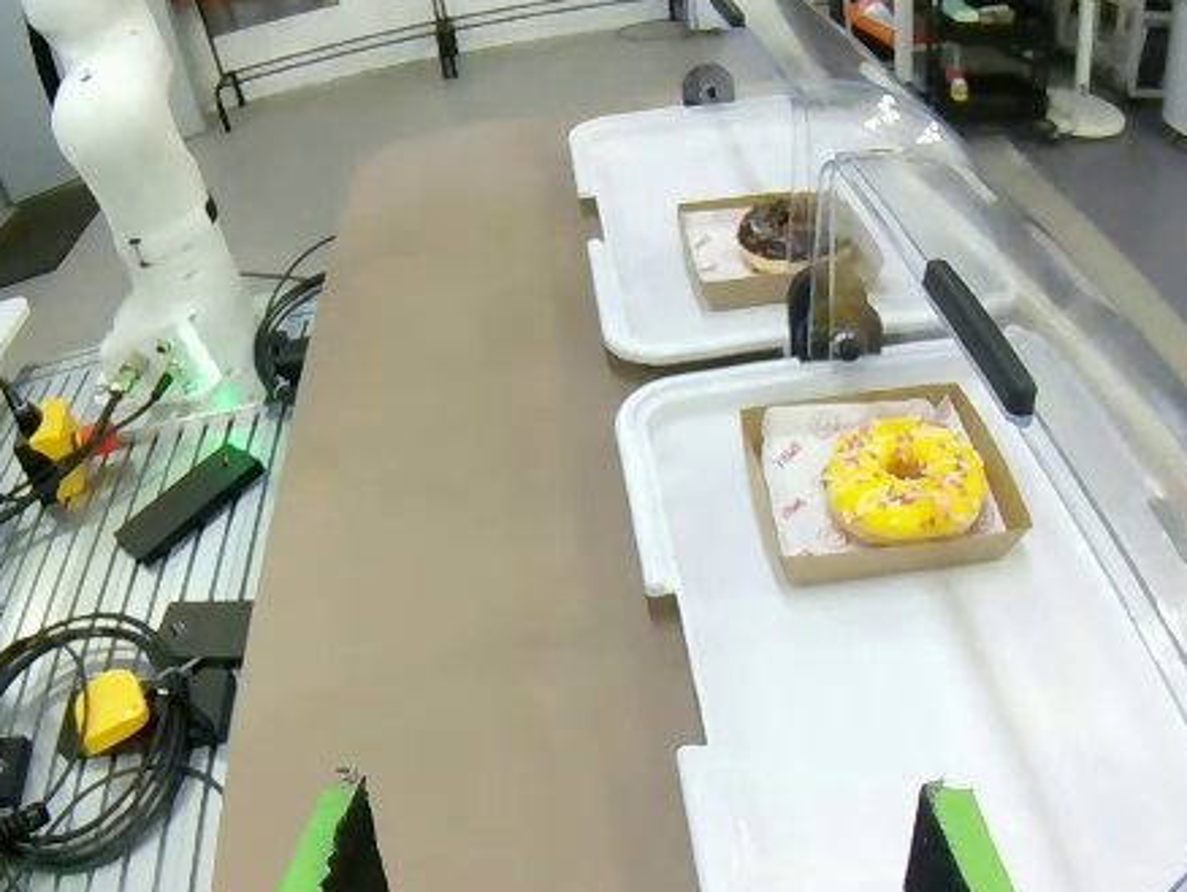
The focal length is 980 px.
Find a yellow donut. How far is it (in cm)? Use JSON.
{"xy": [903, 478], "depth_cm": 54.1}
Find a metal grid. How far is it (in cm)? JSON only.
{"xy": [52, 565], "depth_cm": 85.9}
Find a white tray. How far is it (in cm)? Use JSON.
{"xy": [1006, 681], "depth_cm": 46.3}
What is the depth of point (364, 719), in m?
0.51
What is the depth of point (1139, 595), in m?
0.27
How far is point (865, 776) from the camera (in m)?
0.44
